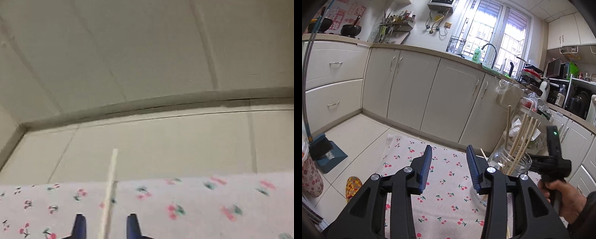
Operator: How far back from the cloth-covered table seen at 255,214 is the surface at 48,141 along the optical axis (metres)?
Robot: 1.017 m
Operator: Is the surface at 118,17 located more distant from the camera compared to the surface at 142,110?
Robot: nope
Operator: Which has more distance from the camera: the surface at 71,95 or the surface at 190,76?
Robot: the surface at 71,95
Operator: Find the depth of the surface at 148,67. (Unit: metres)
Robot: 0.867 m
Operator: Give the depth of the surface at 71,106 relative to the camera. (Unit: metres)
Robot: 1.104 m
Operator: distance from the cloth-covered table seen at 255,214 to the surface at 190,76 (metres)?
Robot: 0.755 m
